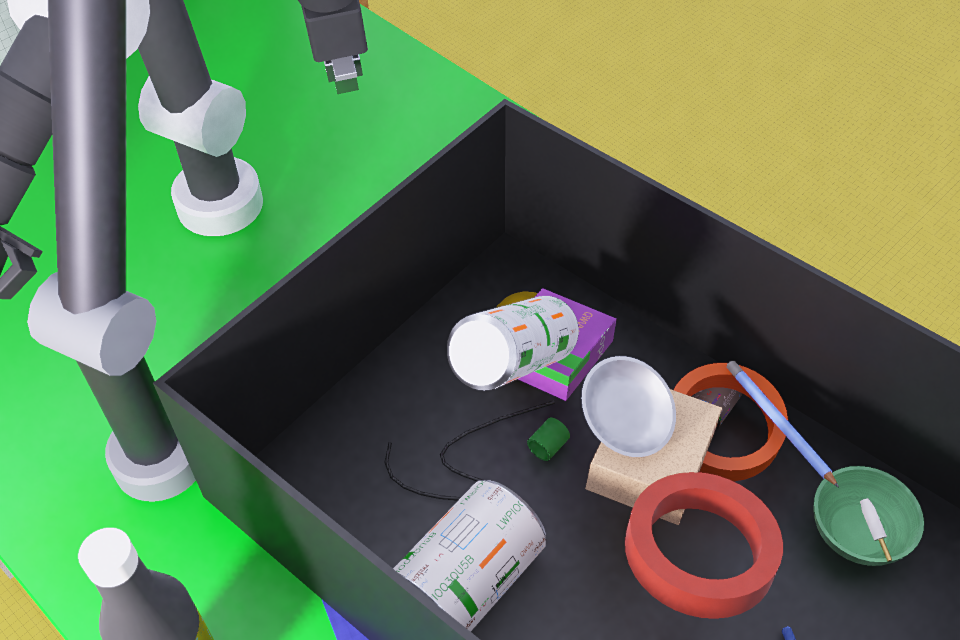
What is the Euclidean distance between the pen seen at (782,422) and pixel (233,491)? about 435 millimeters
Estimate the distance from the camera to the pen seen at (782,422). about 871 millimeters
How far back from the lens is the cap seen at (548,439)? about 921 millimeters
How far back from the lens is the plug seen at (875,526)? about 843 millimeters
what depth is pixel (904,39) at about 2542 millimeters
Is pixel (311,417) nearer the camera than pixel (233,491), or is it the reverse? pixel (233,491)
What depth would a depth sensor at the camera report for pixel (176,494)? about 919 millimeters
